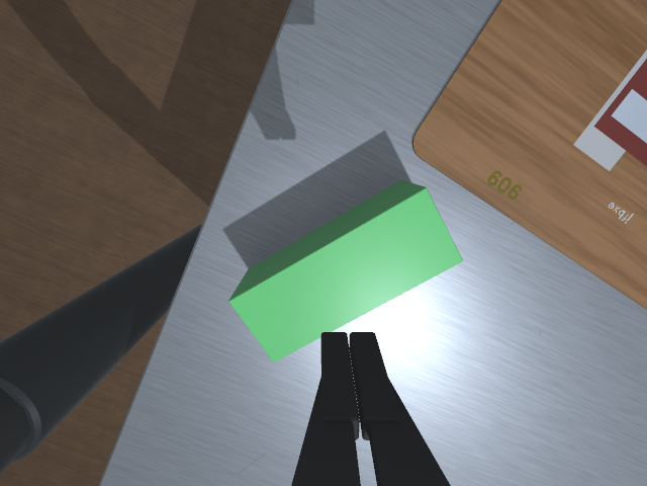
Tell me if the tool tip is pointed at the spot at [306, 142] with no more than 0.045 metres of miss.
no
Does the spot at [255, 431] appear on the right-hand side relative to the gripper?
no
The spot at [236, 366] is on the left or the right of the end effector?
left
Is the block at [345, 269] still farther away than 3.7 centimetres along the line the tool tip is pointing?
yes
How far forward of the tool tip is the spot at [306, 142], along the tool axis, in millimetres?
133
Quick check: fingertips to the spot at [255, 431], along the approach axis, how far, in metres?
0.128
